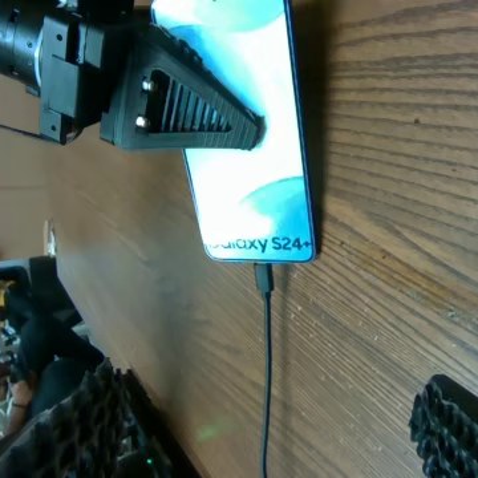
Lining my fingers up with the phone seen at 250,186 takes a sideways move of 2 cm left.
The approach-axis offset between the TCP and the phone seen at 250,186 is 17 cm.
